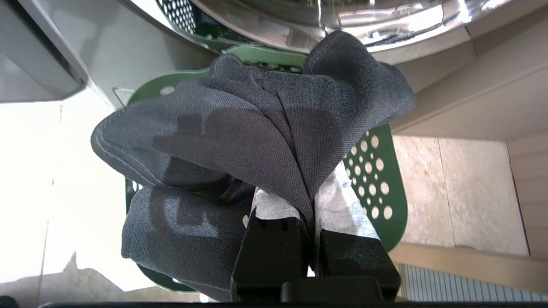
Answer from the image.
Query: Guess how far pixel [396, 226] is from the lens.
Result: About 418 mm.
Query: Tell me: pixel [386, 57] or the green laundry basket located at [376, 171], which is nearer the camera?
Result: Going with pixel [386, 57].
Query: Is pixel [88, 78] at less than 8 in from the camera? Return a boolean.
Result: False
